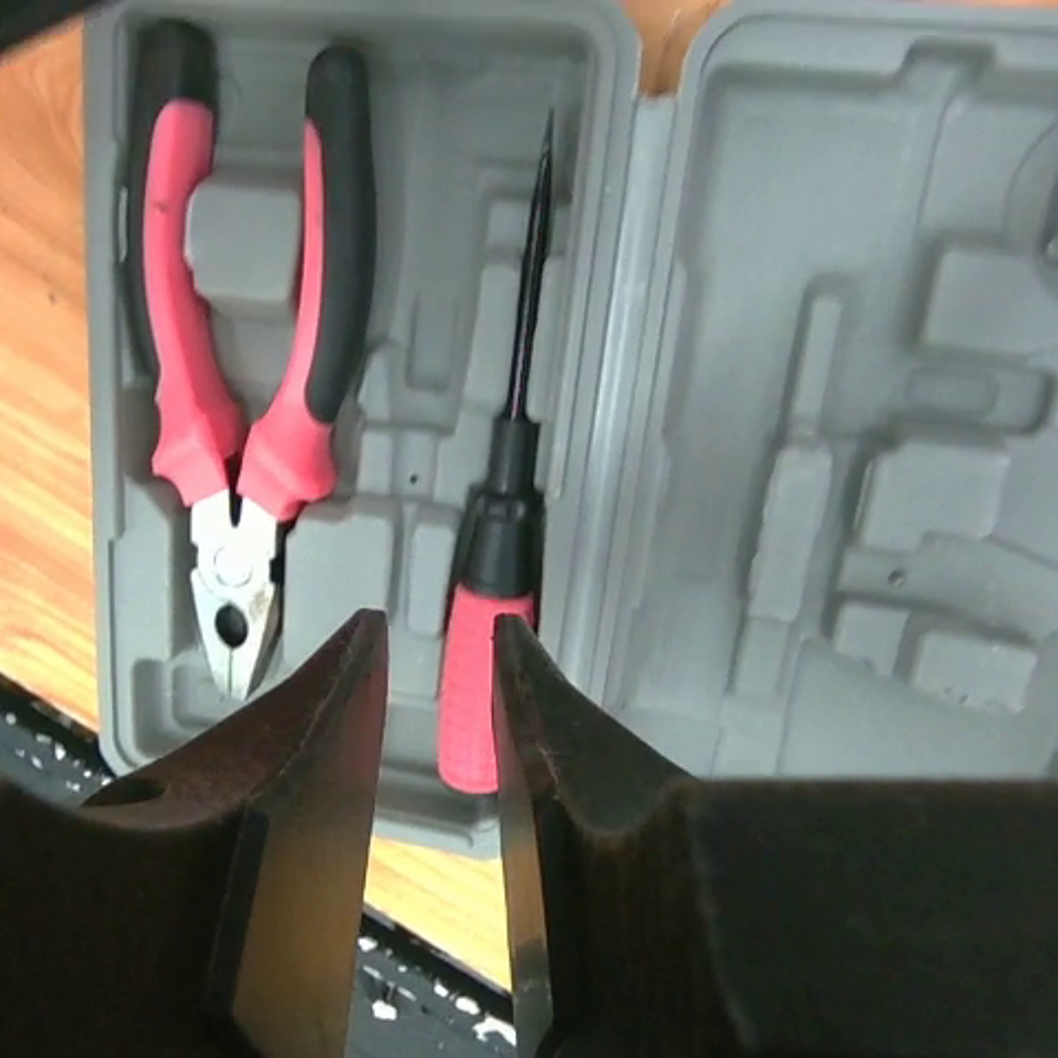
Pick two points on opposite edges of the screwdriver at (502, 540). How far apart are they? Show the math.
Real size ≈ 13.9 cm
Endpoints: (465, 792), (550, 223)
Size in the image = √((550 - 465)² + (792 - 223)²) = 575 px
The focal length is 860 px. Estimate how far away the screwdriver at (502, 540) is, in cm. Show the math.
Depth = focal length × real size / size in the image = 860 × 13.9 / 575 = 20.8 cm
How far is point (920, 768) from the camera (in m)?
0.20
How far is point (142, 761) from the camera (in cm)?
24.0
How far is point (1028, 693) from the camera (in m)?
0.19
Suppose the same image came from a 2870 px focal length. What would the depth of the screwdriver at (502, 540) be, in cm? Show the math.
Depth = focal length × real size / size in the image = 2870 × 13.9 / 575 = 69.4 cm
